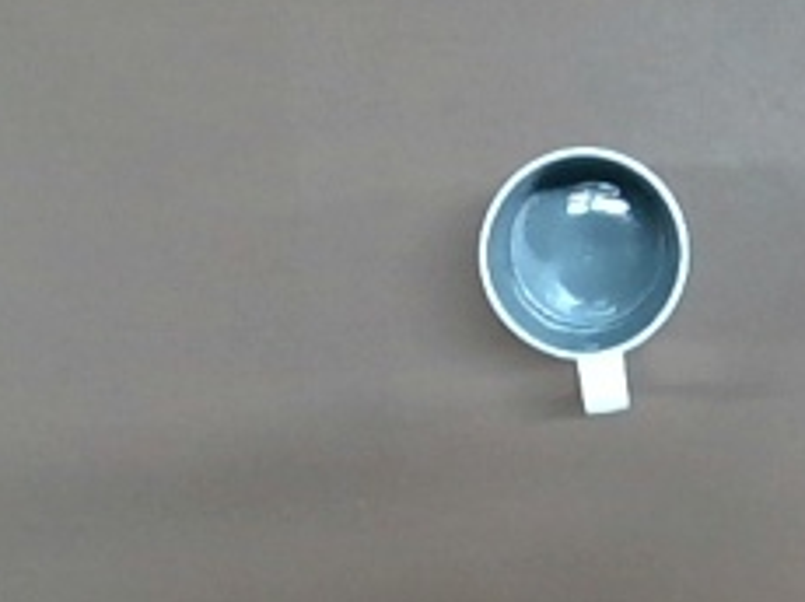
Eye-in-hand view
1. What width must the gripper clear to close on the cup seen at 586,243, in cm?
8.9 cm
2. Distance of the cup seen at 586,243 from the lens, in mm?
612 mm
